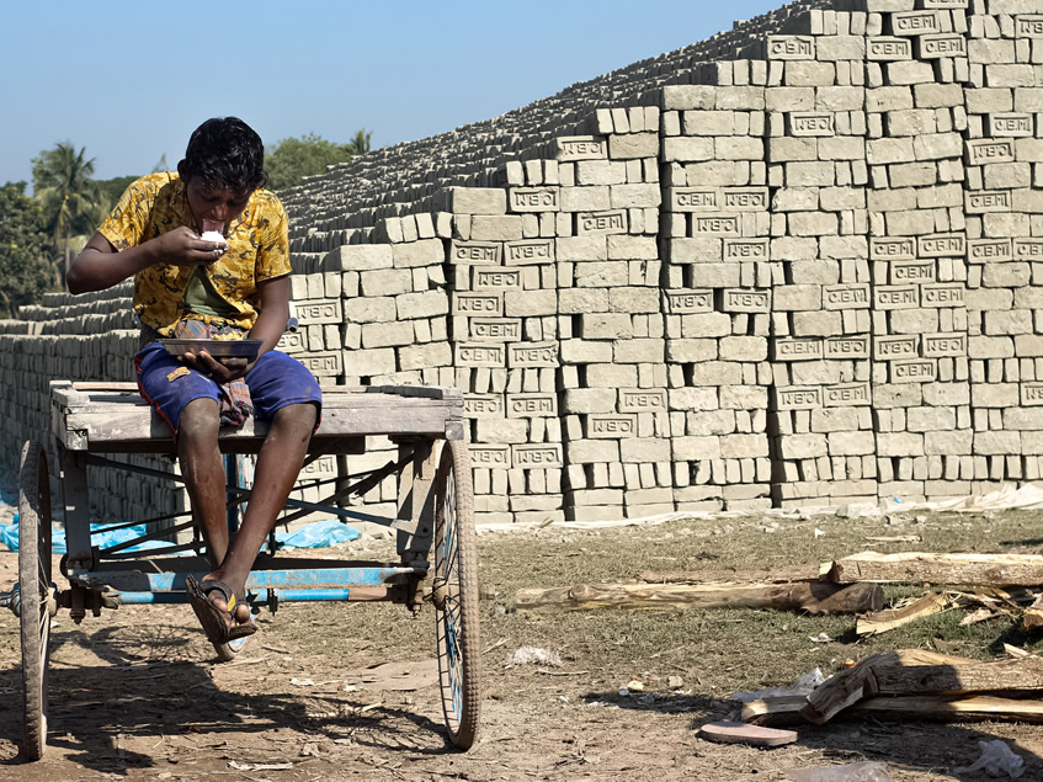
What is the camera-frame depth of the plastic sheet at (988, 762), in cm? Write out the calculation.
Opposite edges: (958, 767), (1022, 773)
Physical size across the line of sight: about 21.0 cm
Size in the image = sqrt((1022 - 958)^2 + (773 - 767)^2) = 64 px
Focal length: about 1240 px
Depth = focal length * physical size / size in the image = 1240 * 21.0 / 64 = 406.9 cm
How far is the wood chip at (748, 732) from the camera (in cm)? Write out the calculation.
Opposite edges: (699, 729), (797, 739)
Physical size across the line of sight: about 35.5 cm
Size in the image = sqrt((797 - 699)^2 + (739 - 729)^2) = 99 px
Depth = focal length * physical size / size in the image = 1240 * 35.5 / 99 = 444.6 cm
